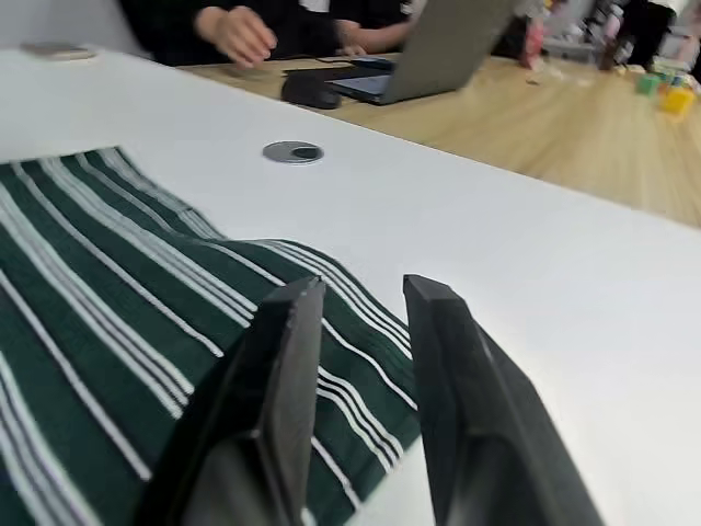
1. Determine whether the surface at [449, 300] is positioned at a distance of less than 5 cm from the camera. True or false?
False.
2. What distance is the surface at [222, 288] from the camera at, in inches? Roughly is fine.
Roughly 7 in.
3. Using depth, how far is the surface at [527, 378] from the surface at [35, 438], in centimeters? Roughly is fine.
~16 cm
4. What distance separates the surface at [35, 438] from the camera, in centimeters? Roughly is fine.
I'd say 11 cm.
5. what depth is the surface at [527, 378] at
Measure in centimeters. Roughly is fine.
It's about 6 cm away.
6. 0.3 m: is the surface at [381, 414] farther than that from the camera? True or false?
False.
